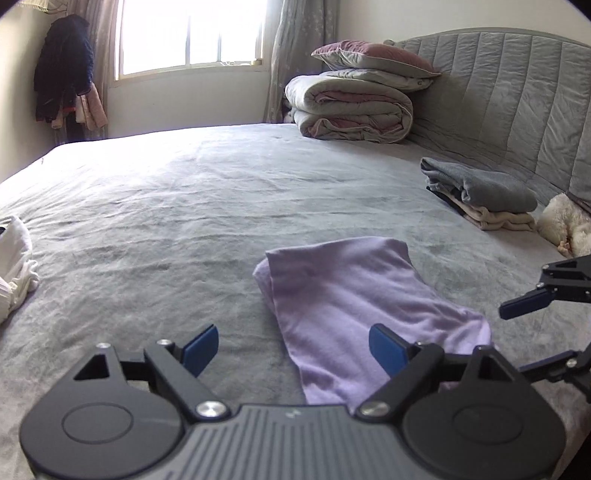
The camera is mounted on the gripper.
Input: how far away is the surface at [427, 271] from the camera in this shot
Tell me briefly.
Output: The surface at [427, 271] is at a depth of 0.297 m.
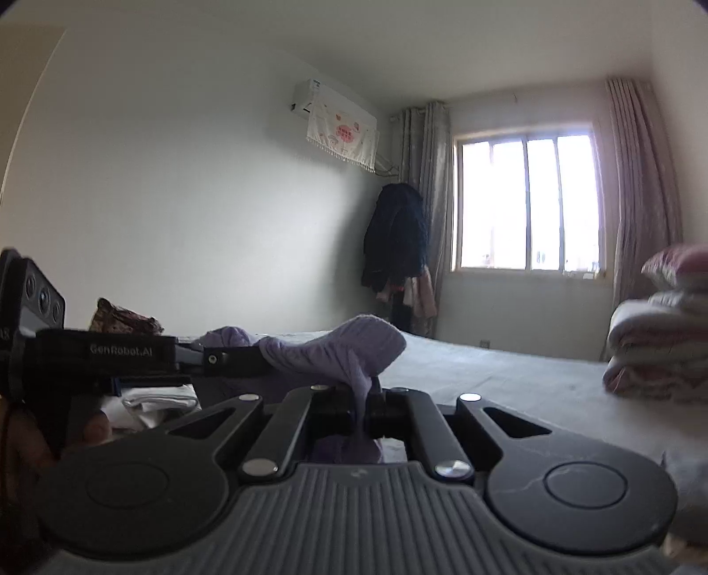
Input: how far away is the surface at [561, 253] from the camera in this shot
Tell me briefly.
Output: The surface at [561, 253] is at a depth of 2.338 m.
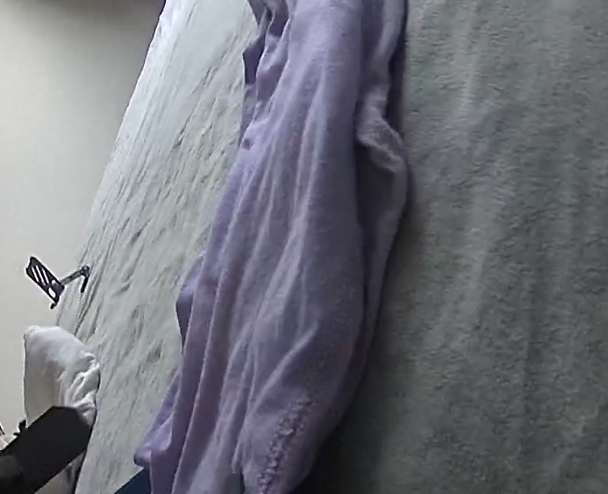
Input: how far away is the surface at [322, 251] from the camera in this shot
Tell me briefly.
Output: The surface at [322, 251] is at a depth of 0.134 m.
